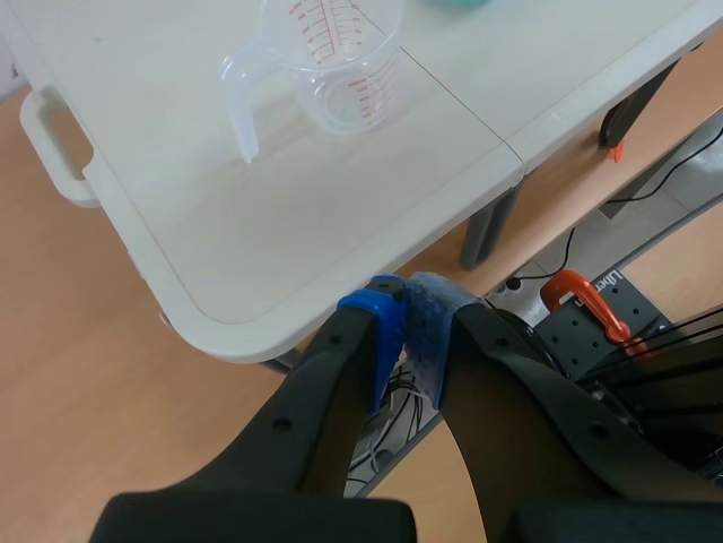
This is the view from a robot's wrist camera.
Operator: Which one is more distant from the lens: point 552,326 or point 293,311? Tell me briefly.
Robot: Point 552,326, I'd say.
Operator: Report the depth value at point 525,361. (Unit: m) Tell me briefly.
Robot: Around 0.083 metres.
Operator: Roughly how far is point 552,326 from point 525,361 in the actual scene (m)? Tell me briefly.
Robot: That's roughly 0.449 metres.
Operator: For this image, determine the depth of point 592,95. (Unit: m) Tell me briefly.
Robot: The depth is 0.342 metres.
